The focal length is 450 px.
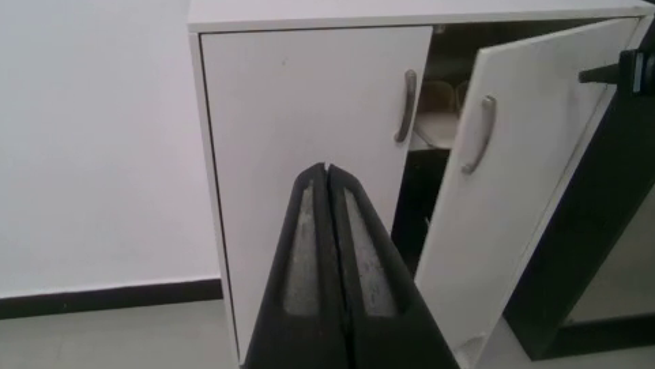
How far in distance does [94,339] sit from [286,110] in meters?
0.79

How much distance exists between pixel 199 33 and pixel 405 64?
0.21 metres

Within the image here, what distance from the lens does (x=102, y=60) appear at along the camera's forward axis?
67.3cm

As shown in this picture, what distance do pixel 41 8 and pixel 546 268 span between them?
994mm

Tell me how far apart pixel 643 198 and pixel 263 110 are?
1.967 feet

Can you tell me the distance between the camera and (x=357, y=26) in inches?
17.61

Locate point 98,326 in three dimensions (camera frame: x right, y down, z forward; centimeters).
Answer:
(-52.3, 32.4, 96.0)

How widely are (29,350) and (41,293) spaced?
0.12 meters

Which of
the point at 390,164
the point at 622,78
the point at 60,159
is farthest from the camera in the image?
the point at 60,159

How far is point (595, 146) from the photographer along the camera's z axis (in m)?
0.78

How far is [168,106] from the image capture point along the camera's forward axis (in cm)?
73.8

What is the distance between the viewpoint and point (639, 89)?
0.42 m

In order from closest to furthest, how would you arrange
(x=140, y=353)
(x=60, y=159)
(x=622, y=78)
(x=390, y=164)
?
(x=622, y=78) → (x=390, y=164) → (x=60, y=159) → (x=140, y=353)

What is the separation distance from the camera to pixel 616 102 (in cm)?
73.4

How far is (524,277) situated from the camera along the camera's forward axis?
98.0 cm

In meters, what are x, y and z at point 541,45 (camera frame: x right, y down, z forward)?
(0.219, -0.143, 0.481)

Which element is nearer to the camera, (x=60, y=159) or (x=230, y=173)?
(x=230, y=173)

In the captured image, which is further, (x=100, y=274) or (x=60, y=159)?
(x=100, y=274)

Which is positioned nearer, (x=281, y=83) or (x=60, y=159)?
(x=281, y=83)

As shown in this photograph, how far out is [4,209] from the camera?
0.79m

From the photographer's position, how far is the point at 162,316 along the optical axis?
99.6 cm

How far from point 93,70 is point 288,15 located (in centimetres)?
41.6

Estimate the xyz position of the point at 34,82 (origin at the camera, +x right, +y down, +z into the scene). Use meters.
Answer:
(-0.464, -0.162, 0.668)
